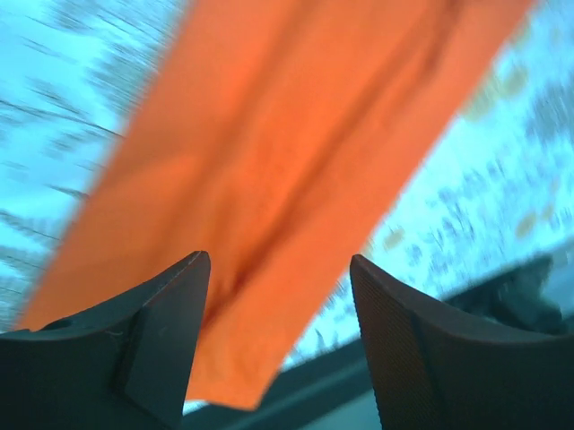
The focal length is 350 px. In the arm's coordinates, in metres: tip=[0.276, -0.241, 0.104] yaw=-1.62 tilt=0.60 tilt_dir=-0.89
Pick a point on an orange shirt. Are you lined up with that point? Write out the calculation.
Orange shirt: at (288, 118)
Going straight down, the gripper lands at: (212, 185)
Error right in the image ≈ 0.052 m
Error up in the image ≈ 0.037 m
Image right, in the arm's axes = (cos(yaw), sin(yaw)) = (cos(-1.62), sin(-1.62)) = (-0.049, -0.999)
Image up, in the arm's axes = (-sin(yaw), cos(yaw)) = (0.999, -0.049)
Move = error right × image right + error up × image up = 0.052 × (-0.049, -0.999) + 0.037 × (0.999, -0.049) = (0.034, -0.054) m
New position = tip + move = (0.276, -0.241) + (0.034, -0.054) = (0.310, -0.295) m
Length of the move = √(0.034² + (-0.054)²) = 0.064 m
Lined up (within 0.02 m)? 0.064 ≥ 0.02, so no
